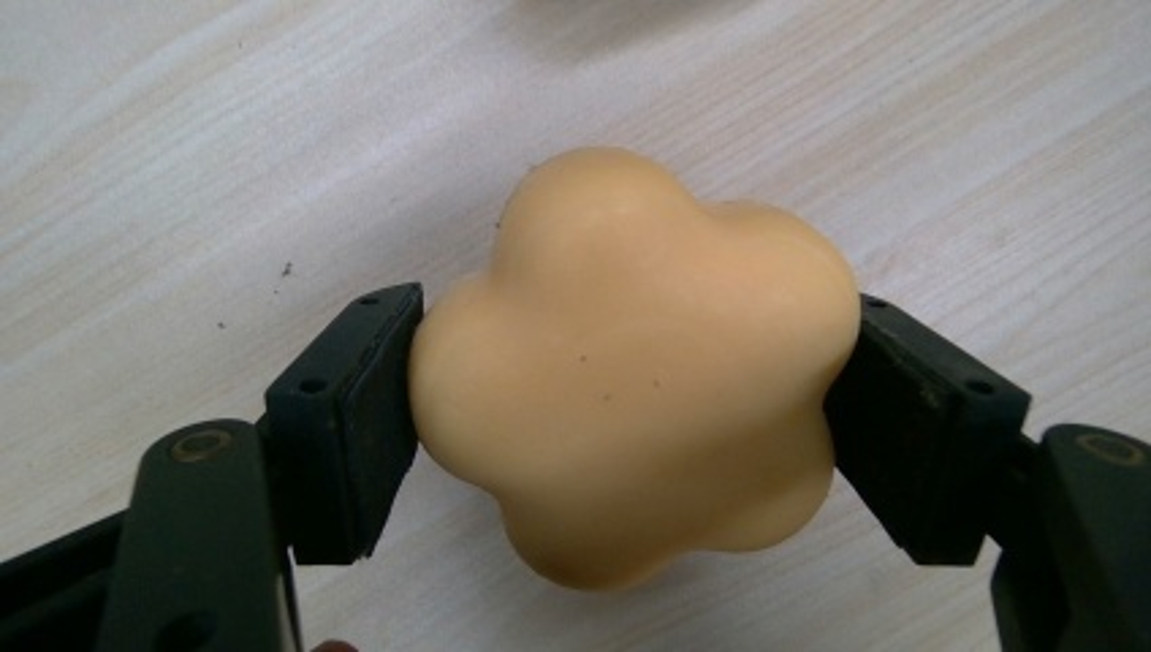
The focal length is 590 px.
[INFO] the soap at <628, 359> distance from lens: 3in
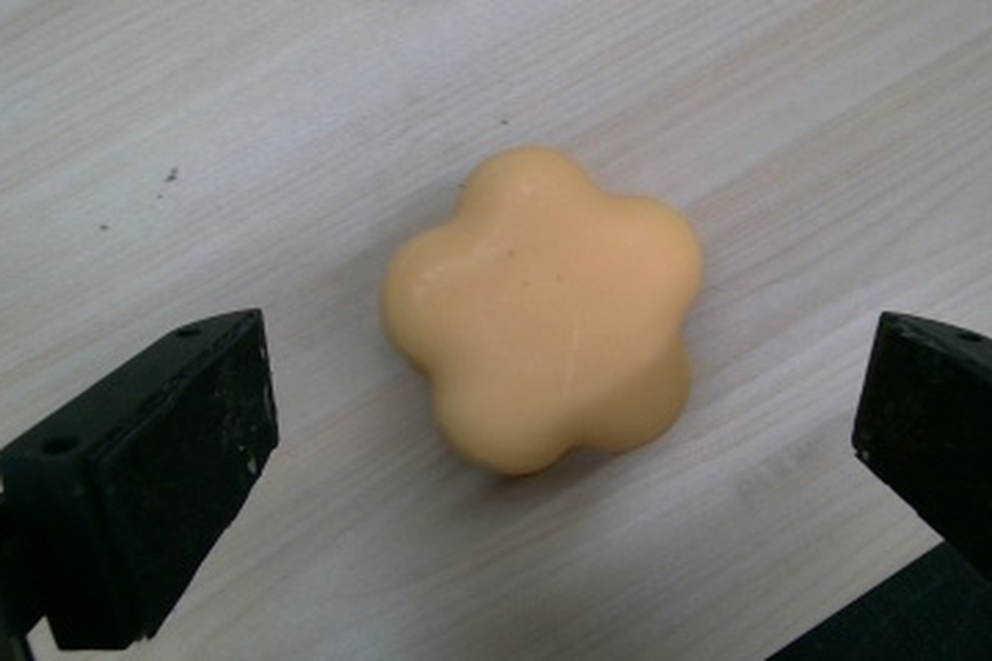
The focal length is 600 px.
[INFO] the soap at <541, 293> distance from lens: 4in
